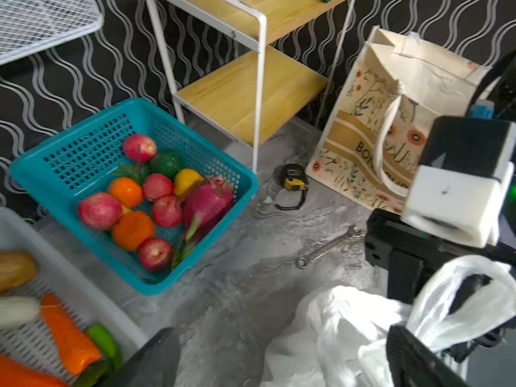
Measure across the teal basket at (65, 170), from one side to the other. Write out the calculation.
Actual size ≈ 26.7 cm
Opposite edges: (80, 240), (183, 125)
Apparent size = √((183 - 80)² + (240 - 125)²) = 154 px
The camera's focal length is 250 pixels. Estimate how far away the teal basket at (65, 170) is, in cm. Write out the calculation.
Depth = focal length × actual size / apparent size = 250 × 26.7 / 154 = 43.3 cm
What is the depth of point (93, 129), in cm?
48.9
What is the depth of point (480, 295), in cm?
12.8
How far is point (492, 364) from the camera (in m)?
0.463
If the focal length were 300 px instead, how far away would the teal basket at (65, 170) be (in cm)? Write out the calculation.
Depth = focal length × actual size / apparent size = 300 × 26.7 / 154 = 52.0 cm
